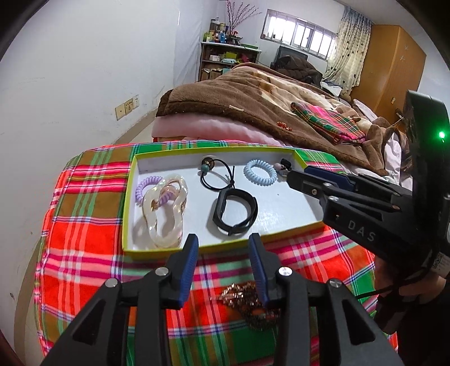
[request] Across, is the black wristband at <239, 228> bigger than 10 cm? Reply YES or NO.
[reply] NO
[request] Which of the two, the black wristband at <239, 228> or the brown fleece blanket at <252, 94>, is further from the camera? Reply in plain English.
[reply] From the camera's viewpoint, the farther of the black wristband at <239, 228> and the brown fleece blanket at <252, 94> is the brown fleece blanket.
[request] Which has the larger distance to the camera, the tray or the plaid cloth at <80, 253>? Reply in plain English.
[reply] Of the tray and the plaid cloth at <80, 253>, the one farther from the camera is the tray.
